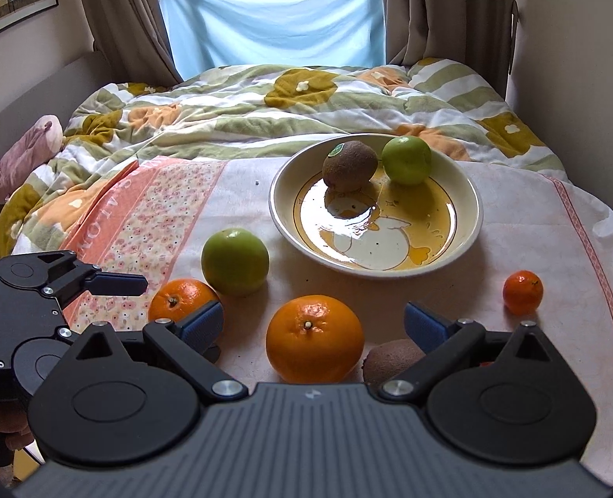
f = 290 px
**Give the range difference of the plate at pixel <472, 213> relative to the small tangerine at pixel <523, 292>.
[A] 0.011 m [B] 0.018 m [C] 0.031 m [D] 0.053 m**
[D]

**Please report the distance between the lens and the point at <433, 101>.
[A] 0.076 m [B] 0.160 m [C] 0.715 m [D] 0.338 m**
[C]

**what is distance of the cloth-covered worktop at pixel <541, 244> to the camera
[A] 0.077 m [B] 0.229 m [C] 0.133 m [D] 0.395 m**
[B]

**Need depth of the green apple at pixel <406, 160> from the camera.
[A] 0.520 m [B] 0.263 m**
[B]

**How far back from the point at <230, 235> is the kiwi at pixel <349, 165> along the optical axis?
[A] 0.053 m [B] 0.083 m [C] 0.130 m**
[A]

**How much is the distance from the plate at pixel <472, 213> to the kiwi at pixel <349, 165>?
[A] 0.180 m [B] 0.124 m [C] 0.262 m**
[B]

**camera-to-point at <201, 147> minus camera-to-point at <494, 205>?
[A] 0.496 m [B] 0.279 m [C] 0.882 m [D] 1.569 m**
[A]

